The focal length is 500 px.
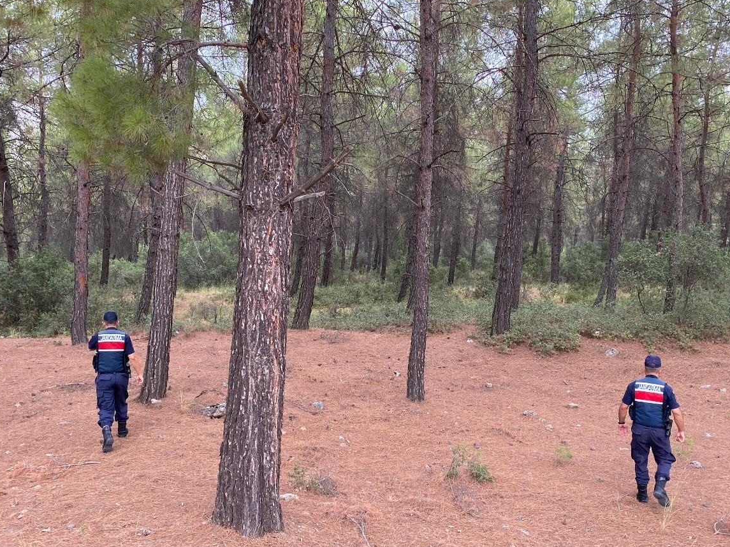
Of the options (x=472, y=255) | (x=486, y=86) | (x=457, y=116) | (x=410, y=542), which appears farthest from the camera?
(x=472, y=255)

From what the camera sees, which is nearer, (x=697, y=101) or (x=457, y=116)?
(x=457, y=116)

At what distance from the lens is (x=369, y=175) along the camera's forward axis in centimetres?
1712

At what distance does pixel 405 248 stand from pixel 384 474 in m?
22.6

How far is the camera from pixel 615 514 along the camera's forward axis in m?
4.51

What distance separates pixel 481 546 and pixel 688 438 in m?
4.13

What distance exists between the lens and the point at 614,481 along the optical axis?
17.4 feet

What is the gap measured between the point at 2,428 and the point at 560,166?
1936 cm

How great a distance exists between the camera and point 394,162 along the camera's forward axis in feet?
46.7

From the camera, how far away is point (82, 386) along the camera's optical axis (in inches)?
340

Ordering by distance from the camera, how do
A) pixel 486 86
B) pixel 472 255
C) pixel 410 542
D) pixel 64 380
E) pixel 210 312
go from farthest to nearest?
pixel 472 255, pixel 210 312, pixel 486 86, pixel 64 380, pixel 410 542

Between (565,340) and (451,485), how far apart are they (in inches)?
274

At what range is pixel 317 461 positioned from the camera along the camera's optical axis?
581 cm

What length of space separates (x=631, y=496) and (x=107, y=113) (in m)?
5.84

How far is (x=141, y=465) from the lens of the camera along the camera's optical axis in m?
5.38

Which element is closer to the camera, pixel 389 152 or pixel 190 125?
pixel 190 125

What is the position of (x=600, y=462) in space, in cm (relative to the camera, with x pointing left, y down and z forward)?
(-295, 236, 589)

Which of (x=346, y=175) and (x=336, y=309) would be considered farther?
(x=336, y=309)

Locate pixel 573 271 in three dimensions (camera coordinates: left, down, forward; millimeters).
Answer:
(-10780, -61, 25109)

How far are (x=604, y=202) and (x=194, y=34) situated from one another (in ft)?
70.1

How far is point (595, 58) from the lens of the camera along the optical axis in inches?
391

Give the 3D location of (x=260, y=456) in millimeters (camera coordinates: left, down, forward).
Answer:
(787, 1406, 3841)

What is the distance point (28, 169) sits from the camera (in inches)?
636
